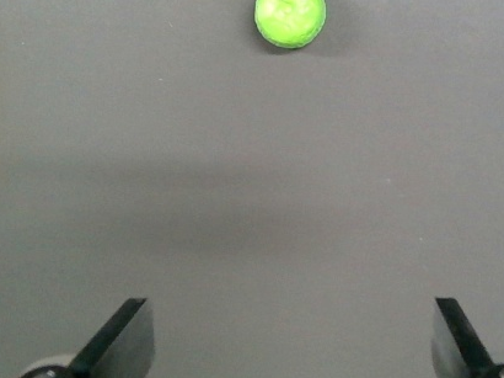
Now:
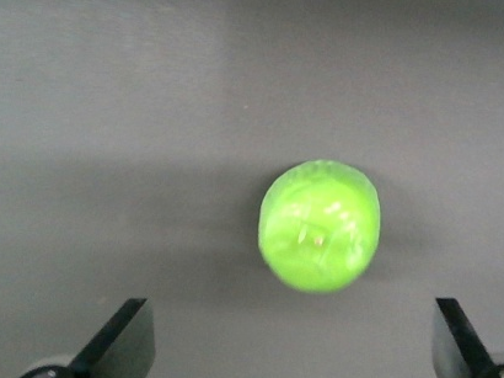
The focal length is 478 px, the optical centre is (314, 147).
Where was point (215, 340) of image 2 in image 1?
[229, 100]
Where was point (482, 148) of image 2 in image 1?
out of view
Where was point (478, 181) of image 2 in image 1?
out of view
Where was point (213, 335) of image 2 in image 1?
[227, 97]
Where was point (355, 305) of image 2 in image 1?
[312, 75]
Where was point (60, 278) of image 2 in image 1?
[132, 66]
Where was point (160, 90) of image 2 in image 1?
out of view
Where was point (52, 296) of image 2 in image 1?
[128, 77]
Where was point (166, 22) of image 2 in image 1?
out of view
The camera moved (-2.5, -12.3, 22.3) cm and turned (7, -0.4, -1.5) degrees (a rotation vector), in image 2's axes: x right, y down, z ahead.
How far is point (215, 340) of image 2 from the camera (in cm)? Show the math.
In image 1: (229, 100)
Lens distortion: small
Without the rotation = (229, 100) rotated by (-7, 0.4, 1.5) degrees = (233, 156)
Disparity in y = 156 - 340 = -184 px
Pixels from centre = 156 - 147 = 9 px
Depth = (focal length × move down - pixels from centre × move ahead) / disparity = (478 × (-12.3) - 9 × 22.3) / (-184) = (-5879.4 - 200.7) / (-184) = -6080.1 / (-184) = 33.0 cm
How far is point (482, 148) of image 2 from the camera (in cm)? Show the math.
In image 1: out of view, so can't triangulate
Estimated depth ≈ 31.2 cm
